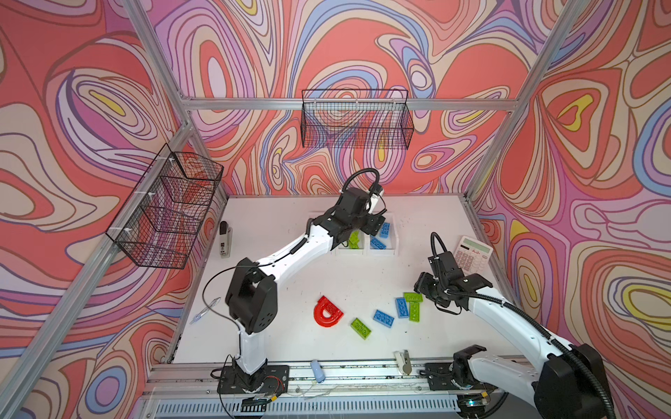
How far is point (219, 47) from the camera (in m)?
0.810
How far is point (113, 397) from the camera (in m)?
0.632
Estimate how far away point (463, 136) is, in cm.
105.6
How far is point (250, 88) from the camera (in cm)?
90.5
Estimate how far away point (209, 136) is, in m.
1.028
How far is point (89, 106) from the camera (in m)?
0.588
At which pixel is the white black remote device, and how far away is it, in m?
(225, 232), 1.043 m
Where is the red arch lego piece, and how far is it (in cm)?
(326, 314), 86.4 cm
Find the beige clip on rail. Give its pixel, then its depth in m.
(404, 365), 0.752 m
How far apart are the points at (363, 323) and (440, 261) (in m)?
0.343
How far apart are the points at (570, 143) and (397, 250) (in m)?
0.607
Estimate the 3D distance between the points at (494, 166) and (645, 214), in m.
0.588
